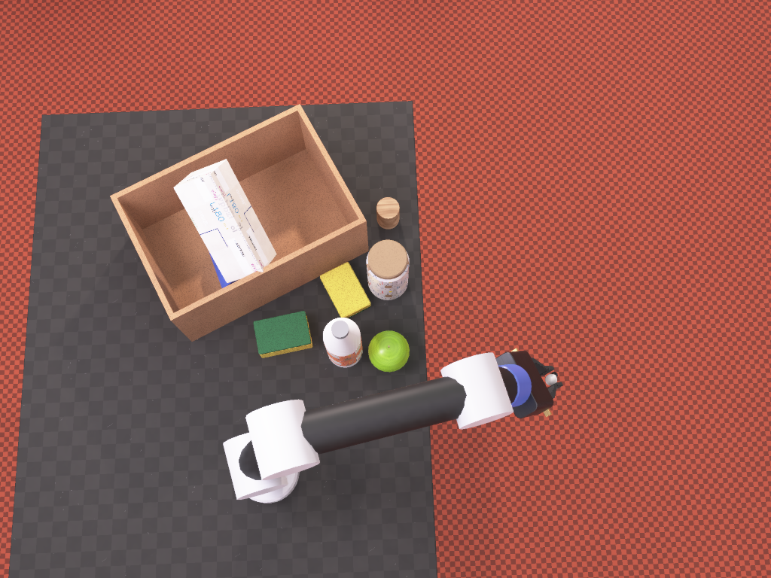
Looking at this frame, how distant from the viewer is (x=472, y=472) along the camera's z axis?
246.5 centimetres

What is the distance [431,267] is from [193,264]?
40.85 inches

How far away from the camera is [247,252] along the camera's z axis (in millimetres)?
1530

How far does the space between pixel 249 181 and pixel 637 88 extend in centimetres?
152.5

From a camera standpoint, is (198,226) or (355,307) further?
(355,307)

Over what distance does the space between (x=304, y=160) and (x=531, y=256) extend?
1.05 metres

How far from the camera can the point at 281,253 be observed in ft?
5.67

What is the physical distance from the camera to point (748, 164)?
271.1cm

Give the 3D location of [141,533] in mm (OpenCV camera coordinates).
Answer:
(-437, 439, 1588)

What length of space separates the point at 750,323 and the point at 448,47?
49.14 inches

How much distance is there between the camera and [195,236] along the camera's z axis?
173.7 cm

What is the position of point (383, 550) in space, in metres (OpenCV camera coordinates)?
(-0.003, 0.466, 1.579)

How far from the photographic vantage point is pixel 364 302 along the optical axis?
1.68 metres

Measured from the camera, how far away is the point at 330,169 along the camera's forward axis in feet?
5.27

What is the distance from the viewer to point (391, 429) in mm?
1294

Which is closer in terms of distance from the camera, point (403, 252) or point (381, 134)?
point (403, 252)

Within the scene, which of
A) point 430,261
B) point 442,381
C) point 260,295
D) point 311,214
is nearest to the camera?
point 442,381
